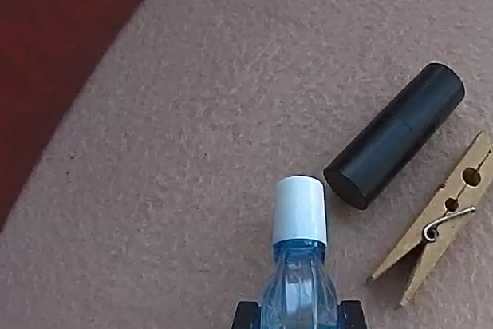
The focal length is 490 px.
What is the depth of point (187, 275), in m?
0.140
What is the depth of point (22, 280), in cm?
14.0
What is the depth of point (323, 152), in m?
0.154
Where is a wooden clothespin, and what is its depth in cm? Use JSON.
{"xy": [479, 165], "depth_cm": 14.0}
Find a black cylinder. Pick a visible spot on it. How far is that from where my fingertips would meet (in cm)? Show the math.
Where the fingertips would meet: pixel (301, 325), depth ≈ 12.9 cm
Black cylinder: pixel (404, 126), depth ≈ 14.1 cm
Forward = object depth − fingertip depth = 14.1 − 12.9 = 1.2 cm
Right of the fingertips ≈ 3.0 cm
Down from the fingertips ≈ -5.5 cm
Straight-line distance = √(forward² + right² + down²) = √(1.2² + 3.0² + (-5.5)²) = 6.4 cm
